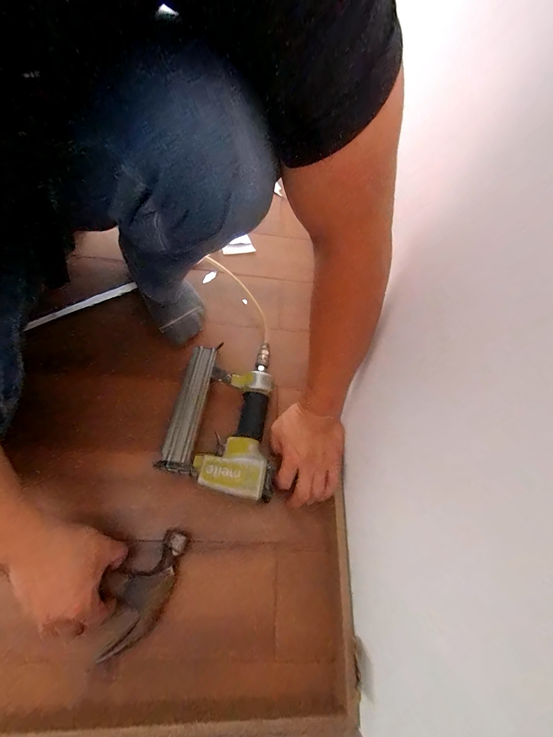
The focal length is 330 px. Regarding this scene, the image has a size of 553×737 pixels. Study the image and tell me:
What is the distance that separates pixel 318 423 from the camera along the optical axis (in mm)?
479

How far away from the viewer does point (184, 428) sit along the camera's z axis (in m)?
0.512

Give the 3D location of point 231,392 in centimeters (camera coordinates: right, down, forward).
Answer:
(-7.8, 4.1, 57.3)

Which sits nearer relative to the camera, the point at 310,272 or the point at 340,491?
the point at 340,491

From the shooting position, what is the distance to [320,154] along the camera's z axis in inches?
9.76

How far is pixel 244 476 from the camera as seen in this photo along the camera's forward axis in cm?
46.2

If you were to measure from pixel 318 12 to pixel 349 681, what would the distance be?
619 millimetres

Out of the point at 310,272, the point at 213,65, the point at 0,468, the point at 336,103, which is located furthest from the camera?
the point at 310,272

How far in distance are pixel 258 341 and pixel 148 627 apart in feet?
1.517

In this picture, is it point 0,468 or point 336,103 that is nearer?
point 336,103

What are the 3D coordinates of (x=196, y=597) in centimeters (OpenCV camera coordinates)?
(-11.1, 31.7, 45.4)

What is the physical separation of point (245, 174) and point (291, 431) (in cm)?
33.1

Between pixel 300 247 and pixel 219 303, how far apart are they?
0.244m

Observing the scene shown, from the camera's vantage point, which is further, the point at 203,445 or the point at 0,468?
the point at 203,445

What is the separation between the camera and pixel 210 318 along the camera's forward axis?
0.645 metres

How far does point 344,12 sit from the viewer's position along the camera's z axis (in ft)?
0.611

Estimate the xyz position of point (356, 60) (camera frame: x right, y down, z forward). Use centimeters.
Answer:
(4.8, -18.6, 19.7)

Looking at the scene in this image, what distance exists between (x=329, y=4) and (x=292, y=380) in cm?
52.4

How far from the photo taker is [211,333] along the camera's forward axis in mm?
658

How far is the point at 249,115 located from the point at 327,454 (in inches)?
15.89

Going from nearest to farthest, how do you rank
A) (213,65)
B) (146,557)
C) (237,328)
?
1. (213,65)
2. (146,557)
3. (237,328)

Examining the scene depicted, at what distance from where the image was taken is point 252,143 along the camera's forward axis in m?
0.287

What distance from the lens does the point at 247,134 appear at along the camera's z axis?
286 mm
